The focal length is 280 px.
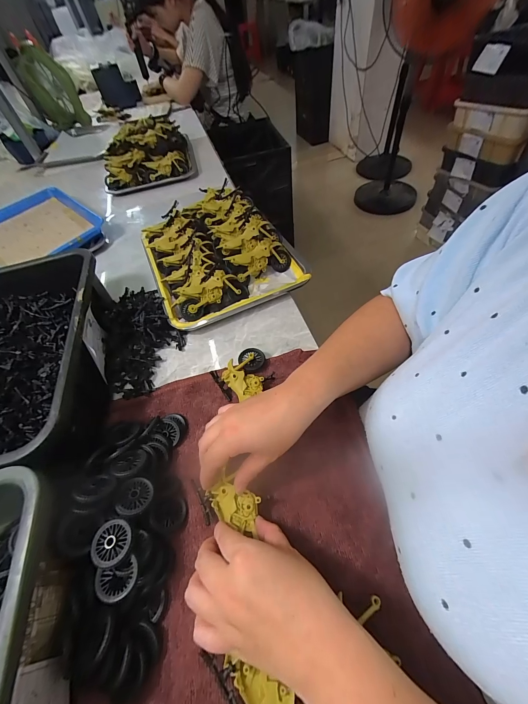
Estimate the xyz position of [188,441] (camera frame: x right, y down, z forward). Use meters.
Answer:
(-0.094, 0.112, 0.353)

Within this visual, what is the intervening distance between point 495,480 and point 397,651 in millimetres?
179

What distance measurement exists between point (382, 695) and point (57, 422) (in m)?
0.33

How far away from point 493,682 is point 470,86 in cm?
177.0

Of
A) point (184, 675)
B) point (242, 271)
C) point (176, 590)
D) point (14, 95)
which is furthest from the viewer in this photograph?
point (14, 95)

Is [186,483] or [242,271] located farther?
[242,271]

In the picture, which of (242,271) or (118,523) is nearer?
(118,523)

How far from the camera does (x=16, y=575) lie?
0.699ft

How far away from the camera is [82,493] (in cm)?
26.9

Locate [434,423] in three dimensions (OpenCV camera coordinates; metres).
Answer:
(0.130, 0.054, 0.214)

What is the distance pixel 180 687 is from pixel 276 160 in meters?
1.47

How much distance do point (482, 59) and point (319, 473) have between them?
1.68 meters

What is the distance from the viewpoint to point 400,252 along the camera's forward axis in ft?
6.27

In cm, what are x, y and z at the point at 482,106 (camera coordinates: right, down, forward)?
(90.5, -102.0, 117.1)

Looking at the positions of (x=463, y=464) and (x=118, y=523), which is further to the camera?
(x=118, y=523)

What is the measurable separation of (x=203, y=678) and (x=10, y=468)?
24.5cm

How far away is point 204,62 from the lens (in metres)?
1.26

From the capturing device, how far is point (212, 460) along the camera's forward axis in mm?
264

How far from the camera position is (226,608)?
202 millimetres

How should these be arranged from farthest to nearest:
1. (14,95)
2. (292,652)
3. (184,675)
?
(14,95) > (184,675) > (292,652)

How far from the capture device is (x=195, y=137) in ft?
3.33

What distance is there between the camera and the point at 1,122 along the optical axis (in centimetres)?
103.0

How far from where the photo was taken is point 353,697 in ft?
0.53
